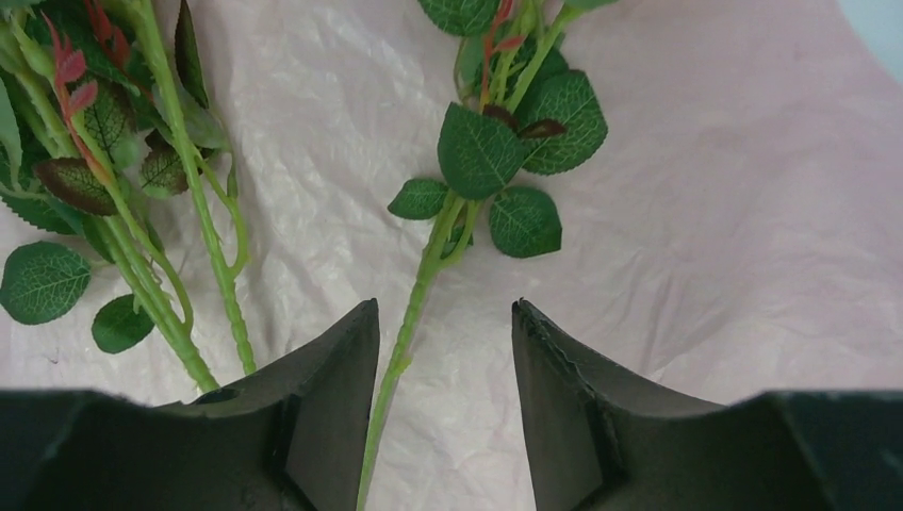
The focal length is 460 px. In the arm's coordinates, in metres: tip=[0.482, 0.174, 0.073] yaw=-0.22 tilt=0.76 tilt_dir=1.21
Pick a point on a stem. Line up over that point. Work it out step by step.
Stem: pixel (148, 31)
Going straight down, the gripper lands at: (430, 280)
Gap right in the image ≈ -0.096 m
Gap up in the image ≈ 0.091 m
Image right, in the arm's axes = (cos(yaw), sin(yaw)) = (cos(-0.22), sin(-0.22)) = (0.976, -0.218)
Image up, in the arm's axes = (-sin(yaw), cos(yaw)) = (0.218, 0.976)
Move = gap right · image right + gap up · image up = -0.096 · (0.976, -0.218) + 0.091 · (0.218, 0.976) = (-0.074, 0.110) m
Goal = tip + move = (0.482, 0.174) + (-0.074, 0.110) = (0.408, 0.284) m
Length of the move = √((-0.074)² + 0.110²) = 0.133 m
Lined up before the move (within 0.02 m)? 0.133 ≥ 0.02, so no
